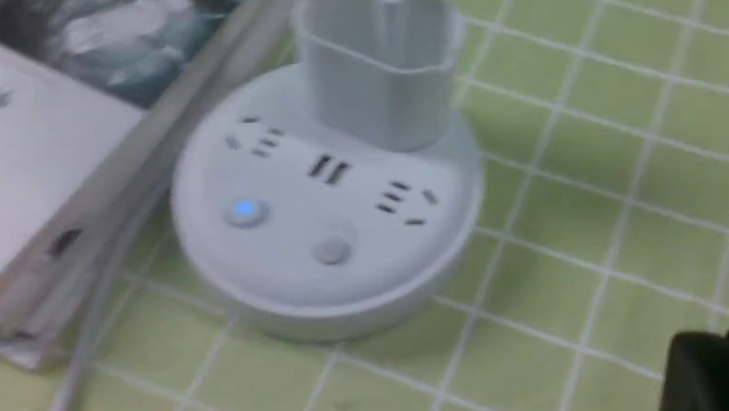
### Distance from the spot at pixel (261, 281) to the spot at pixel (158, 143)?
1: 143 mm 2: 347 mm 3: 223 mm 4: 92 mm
4: 92 mm

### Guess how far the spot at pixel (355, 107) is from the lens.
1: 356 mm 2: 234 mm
1: 356 mm

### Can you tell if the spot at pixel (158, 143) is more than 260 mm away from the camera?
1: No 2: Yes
2: Yes

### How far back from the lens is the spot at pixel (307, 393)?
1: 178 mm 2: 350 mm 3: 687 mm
2: 350 mm

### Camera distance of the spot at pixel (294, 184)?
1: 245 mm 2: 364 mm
2: 364 mm

